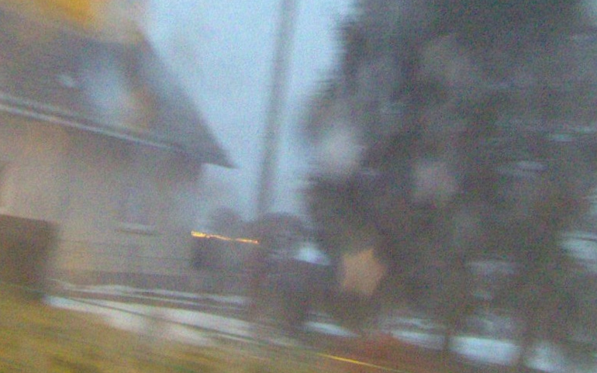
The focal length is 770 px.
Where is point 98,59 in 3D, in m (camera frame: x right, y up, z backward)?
(-1.61, 0.98, -6.18)

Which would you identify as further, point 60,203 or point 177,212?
point 177,212

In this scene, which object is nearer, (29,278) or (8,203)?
(29,278)

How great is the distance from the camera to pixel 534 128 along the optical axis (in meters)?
15.4

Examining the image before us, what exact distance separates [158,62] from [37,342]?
2350mm

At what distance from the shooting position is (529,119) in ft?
49.9

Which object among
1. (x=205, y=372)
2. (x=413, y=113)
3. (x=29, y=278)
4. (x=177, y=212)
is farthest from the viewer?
(x=177, y=212)

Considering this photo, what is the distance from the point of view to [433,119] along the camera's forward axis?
15392 millimetres

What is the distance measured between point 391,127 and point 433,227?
2.93 meters

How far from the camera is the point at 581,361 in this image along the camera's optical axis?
15.0 metres

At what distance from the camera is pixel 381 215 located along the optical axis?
15.0 meters

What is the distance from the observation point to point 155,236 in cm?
2339

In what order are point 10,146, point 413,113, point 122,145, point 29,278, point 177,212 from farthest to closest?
1. point 177,212
2. point 122,145
3. point 10,146
4. point 413,113
5. point 29,278

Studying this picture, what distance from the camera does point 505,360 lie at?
67.8 ft

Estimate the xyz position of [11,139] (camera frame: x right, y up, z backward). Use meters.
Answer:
(-7.17, 1.13, -18.83)

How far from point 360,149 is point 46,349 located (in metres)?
10.6

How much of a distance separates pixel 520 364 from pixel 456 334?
283 centimetres

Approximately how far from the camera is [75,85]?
6058mm

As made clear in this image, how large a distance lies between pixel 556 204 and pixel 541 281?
4.32ft

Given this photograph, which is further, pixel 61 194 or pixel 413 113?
pixel 61 194

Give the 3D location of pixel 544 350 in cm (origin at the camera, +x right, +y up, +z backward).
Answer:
(497, -323, -1566)

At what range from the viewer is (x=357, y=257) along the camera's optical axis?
45.7ft

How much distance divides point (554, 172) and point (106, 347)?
10.8 m
